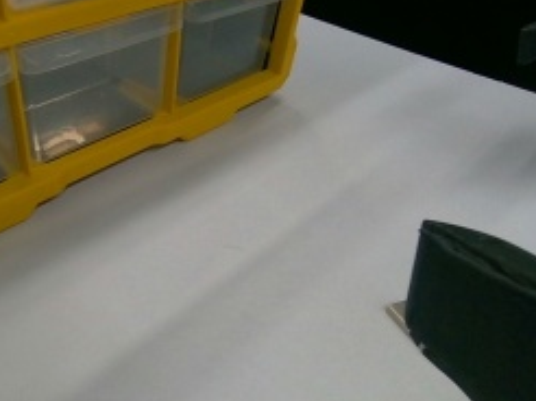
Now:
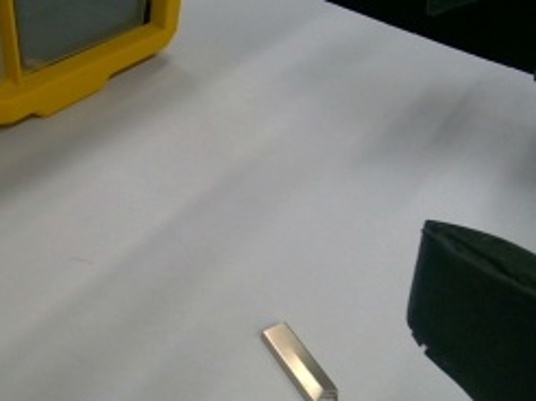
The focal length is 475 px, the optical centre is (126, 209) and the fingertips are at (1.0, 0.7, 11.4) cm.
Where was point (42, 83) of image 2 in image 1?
[189, 114]
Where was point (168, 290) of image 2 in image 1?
[307, 273]
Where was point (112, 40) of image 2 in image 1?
[237, 82]
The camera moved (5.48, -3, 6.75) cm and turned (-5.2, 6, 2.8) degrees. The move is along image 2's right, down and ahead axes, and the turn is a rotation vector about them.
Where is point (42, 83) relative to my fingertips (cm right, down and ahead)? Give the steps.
Match in image 1: (189, 114)
Lens distortion: small
Corrected for the turn = (189, 114) rotated by (5.2, -6, -2.8) degrees = (134, 67)
Disparity in x = 134 - 42 = 92 px
Pixels from centre = 134 - 126 = 8 px
Depth = (focal length * move right - pixels from centre * move ahead) / disparity = (475 * 5.48 - 8 * 6.75) / 92 = (2603 - 54) / 92 = 2549 / 92 = 27.7 cm
Right of the camera = (x - centre x) * depth / focal length = (42 - 126) * 27.7 / 475 = -4.9 cm
Down from the camera = (y - centre y) * depth / focal length = (83 - 209) * 27.7 / 475 = -7.3 cm
Offset = (right, down, depth) - fingertips = (-4.9, -7.3, 27.7) - (1.0, 0.7, 11.4) = (-5.9, -8.0, 16.3) cm
Between the fingers? no
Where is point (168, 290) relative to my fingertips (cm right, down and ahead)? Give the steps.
Match in image 1: (307, 273)
Lens distortion: small
Corrected for the turn = (307, 273) rotated by (5.2, -6, -2.8) degrees = (253, 221)
Disparity in x = 253 - 168 = 85 px
Pixels from centre = 253 - 126 = 127 px
Depth = (focal length * move right - pixels from centre * move ahead) / disparity = (475 * 5.48 - 127 * 6.75) / 85 = (2603 - 857.25) / 85 = 1745.75 / 85 = 20.5 cm
Right of the camera = (x - centre x) * depth / focal length = (168 - 126) * 20.5 / 475 = 1.8 cm
Down from the camera = (y - centre y) * depth / focal length = (290 - 209) * 20.5 / 475 = 3.5 cm
Offset = (right, down, depth) - fingertips = (1.8, 3.5, 20.5) - (1.0, 0.7, 11.4) = (0.8, 2.8, 9.1) cm
Between the fingers? no
